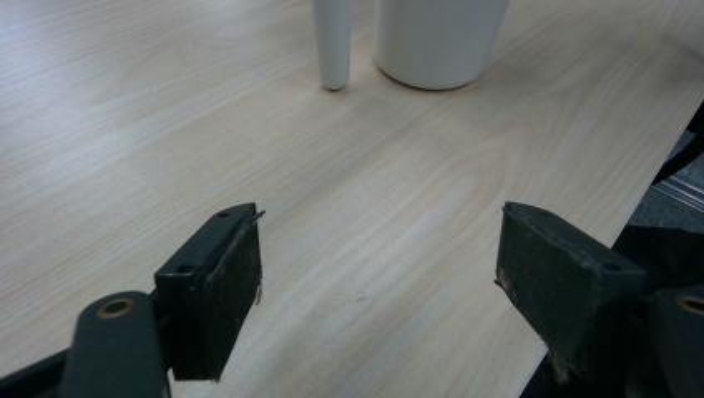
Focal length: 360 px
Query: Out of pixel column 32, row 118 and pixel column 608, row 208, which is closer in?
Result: Pixel column 608, row 208
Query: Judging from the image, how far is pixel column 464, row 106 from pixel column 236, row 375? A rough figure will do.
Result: 7 inches
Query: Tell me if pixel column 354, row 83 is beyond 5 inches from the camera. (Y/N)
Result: Y
